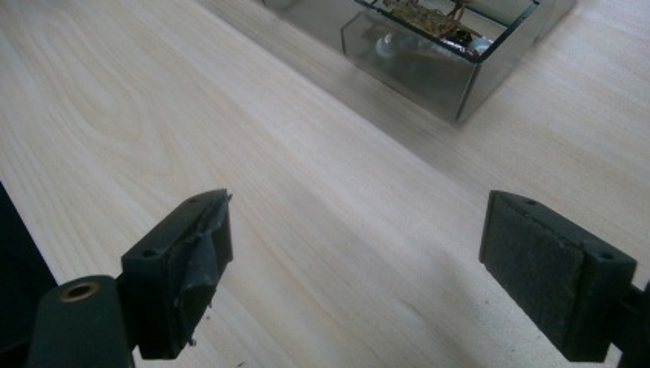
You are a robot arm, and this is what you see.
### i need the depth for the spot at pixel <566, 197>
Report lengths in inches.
Maybe 5 in.

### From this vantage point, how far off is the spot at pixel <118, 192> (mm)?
The spot at pixel <118, 192> sits about 155 mm away.

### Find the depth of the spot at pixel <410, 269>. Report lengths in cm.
About 12 cm.

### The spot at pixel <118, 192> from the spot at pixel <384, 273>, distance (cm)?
Best guess: 13 cm.

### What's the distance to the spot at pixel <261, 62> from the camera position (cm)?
18 cm or so.

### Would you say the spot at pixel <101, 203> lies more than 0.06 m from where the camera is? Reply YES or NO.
YES.

